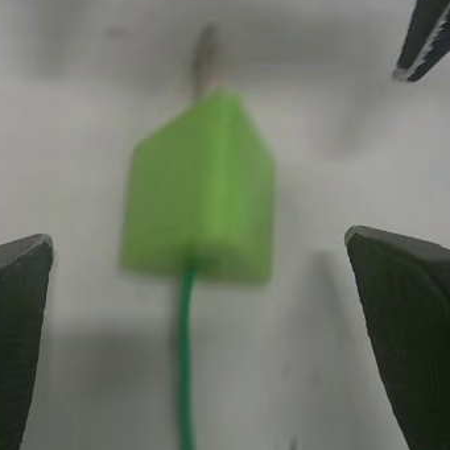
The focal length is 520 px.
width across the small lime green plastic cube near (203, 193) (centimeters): 3.2
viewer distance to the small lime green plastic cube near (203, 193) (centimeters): 9.5
